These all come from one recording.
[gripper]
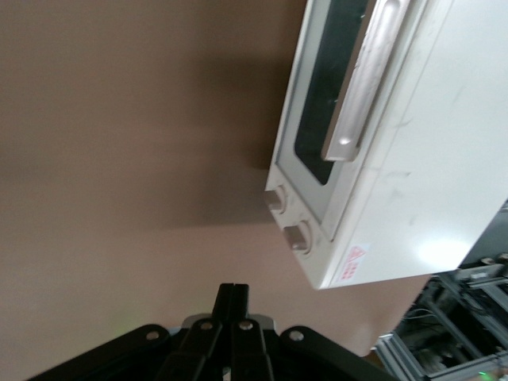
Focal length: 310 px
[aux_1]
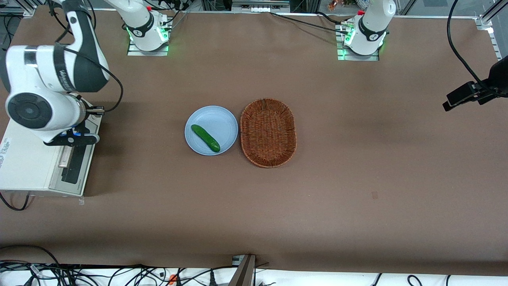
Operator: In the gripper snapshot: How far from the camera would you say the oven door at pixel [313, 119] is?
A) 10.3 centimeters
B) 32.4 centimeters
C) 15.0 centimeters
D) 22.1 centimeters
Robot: B) 32.4 centimeters
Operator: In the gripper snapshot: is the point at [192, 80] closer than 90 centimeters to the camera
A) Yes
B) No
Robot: A) Yes
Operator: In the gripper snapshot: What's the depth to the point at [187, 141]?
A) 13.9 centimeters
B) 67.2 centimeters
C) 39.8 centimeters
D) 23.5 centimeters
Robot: C) 39.8 centimeters
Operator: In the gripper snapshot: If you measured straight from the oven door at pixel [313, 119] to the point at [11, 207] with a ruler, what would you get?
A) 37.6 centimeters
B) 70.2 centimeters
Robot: A) 37.6 centimeters
